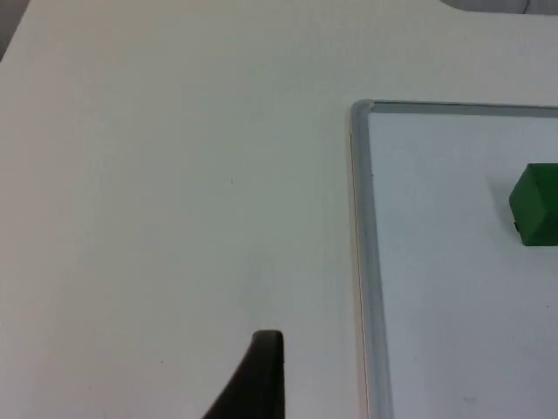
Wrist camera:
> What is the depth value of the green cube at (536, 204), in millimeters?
I'd estimate 423 millimeters.
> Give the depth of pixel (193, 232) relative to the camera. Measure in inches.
The camera is 17.7 inches from pixel (193, 232).
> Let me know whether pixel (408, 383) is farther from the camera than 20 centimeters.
yes
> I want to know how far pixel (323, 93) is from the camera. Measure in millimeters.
Pixel (323, 93) sits about 553 millimeters away.
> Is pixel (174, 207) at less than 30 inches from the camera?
yes
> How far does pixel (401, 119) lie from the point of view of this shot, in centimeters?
53.3 centimeters from the camera.
